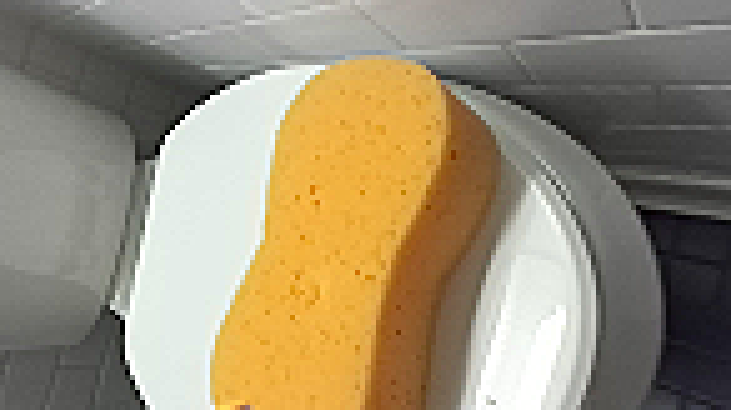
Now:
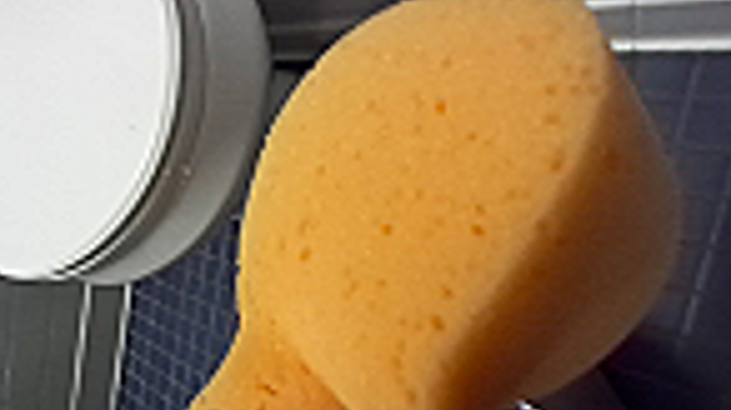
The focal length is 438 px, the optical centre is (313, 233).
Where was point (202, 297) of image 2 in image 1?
out of view
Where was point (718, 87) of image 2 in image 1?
out of view
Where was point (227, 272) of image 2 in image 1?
hidden
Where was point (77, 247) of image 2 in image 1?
out of view
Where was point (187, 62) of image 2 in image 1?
[600, 335]
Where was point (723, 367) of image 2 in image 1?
out of view
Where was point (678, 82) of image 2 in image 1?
out of view
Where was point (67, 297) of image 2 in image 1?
hidden
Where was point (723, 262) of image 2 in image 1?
out of view
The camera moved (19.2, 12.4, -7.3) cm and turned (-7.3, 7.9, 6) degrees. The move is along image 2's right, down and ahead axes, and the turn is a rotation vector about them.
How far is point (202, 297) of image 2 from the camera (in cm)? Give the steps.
Match in image 1: out of view, so can't triangulate
Depth by eye ~ 96.6 cm
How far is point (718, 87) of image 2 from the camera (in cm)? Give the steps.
Match in image 1: out of view, so can't triangulate
Depth by eye ~ 44.5 cm
